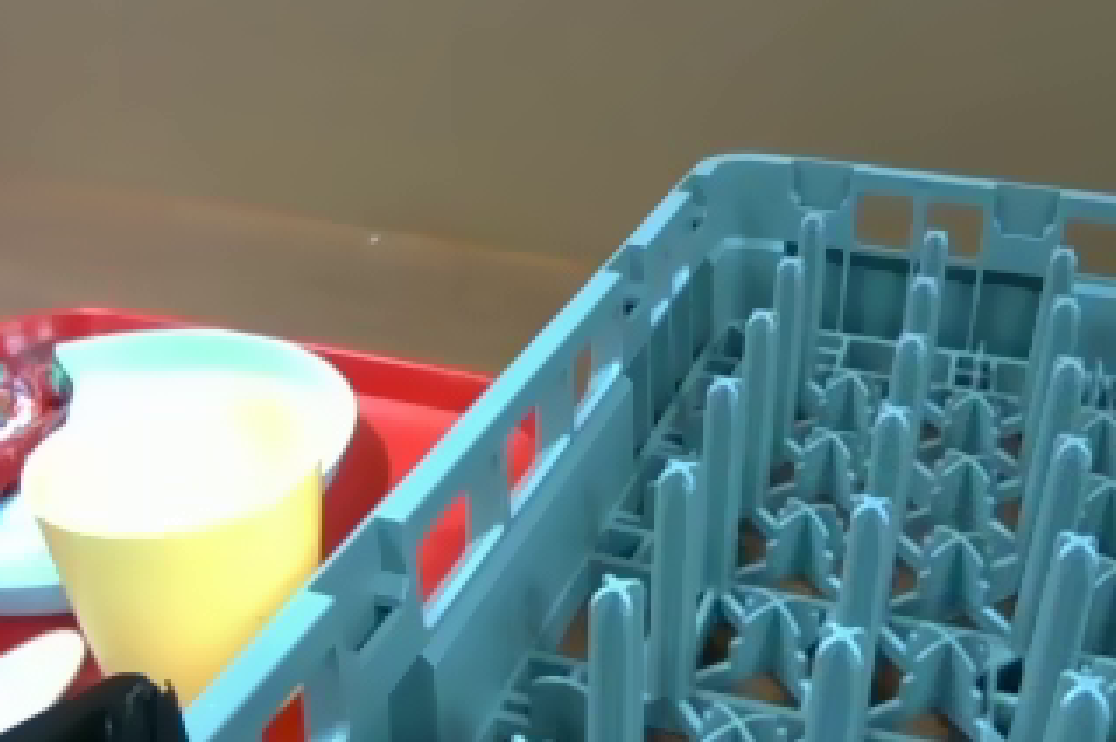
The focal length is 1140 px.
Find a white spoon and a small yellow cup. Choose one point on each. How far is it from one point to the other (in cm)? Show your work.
White spoon: at (5, 691), depth: about 32.3 cm
Small yellow cup: at (176, 474), depth: about 32.8 cm
Gap across the image: about 7.8 cm
Depth gap = 32.8 - 32.3 = 0.5 cm
Distance = sqrt(gap across the image^2 + depth gap^2) = sqrt(7.8^2 + 0.5^2) = 7.8 cm
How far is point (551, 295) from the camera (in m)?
0.621
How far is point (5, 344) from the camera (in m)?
0.514
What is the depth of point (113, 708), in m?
0.085
